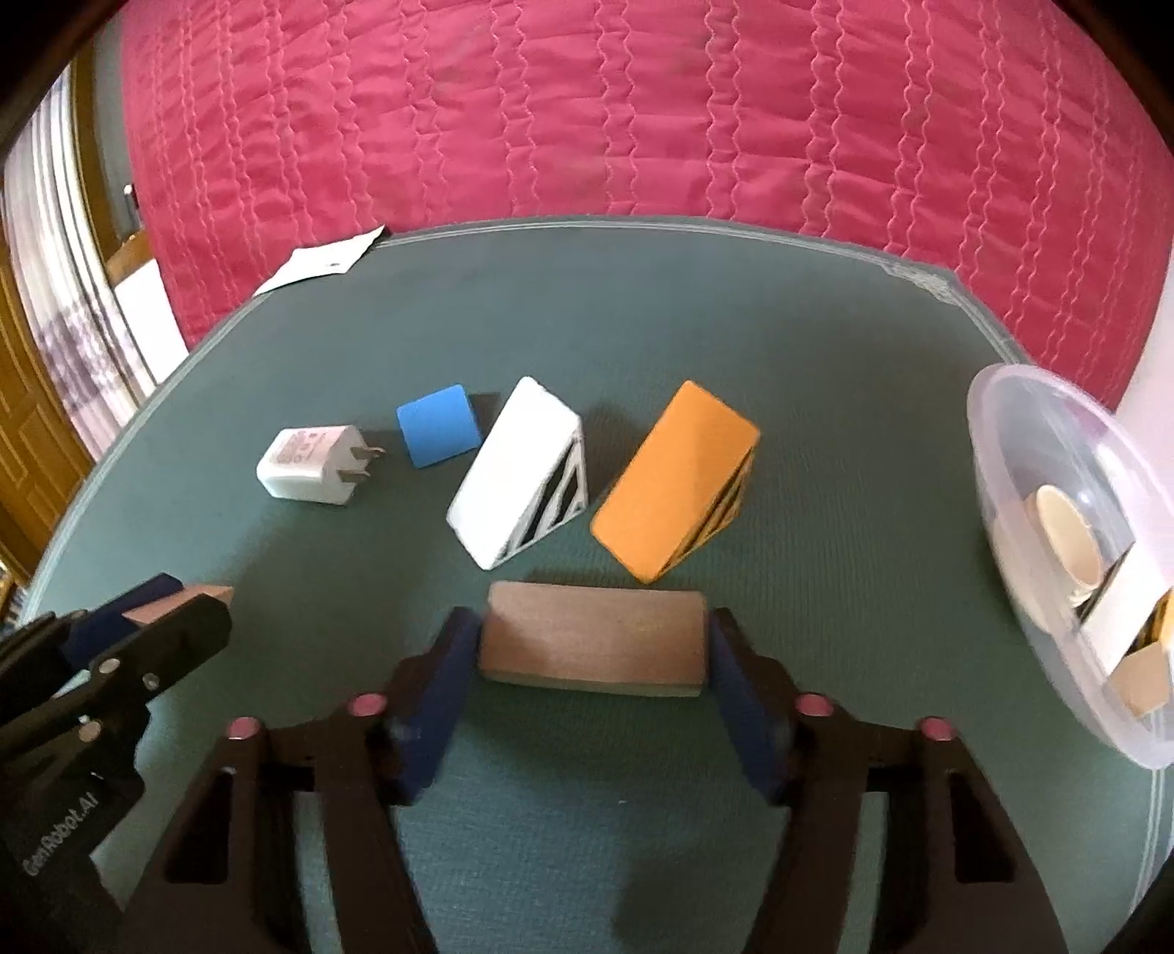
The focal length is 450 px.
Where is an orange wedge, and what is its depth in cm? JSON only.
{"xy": [672, 478], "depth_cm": 13.3}
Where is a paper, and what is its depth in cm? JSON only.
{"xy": [322, 261], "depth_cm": 38.7}
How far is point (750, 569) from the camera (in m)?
0.138
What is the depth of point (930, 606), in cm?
12.1
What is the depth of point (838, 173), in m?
0.309
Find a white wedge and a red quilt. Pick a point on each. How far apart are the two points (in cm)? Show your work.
White wedge: at (513, 470), depth ≈ 13.8 cm
Red quilt: at (587, 110), depth ≈ 31.4 cm
Gap in the image plane ≈ 36.2 cm
Depth gap = 31.4 − 13.8 = 17.6 cm
Straight-line distance = √(gap in the image plane² + depth gap²) = √(36.2² + 17.6²) = 40.3 cm
